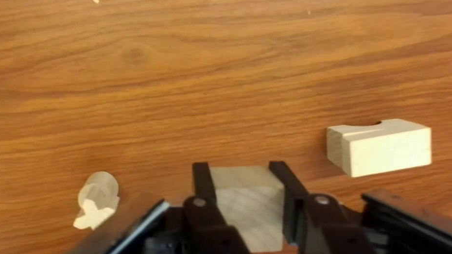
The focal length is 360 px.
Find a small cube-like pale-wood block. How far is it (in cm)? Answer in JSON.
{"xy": [385, 147], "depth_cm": 27.0}
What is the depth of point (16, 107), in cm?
29.2
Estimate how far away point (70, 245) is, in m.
0.327
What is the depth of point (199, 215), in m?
0.118
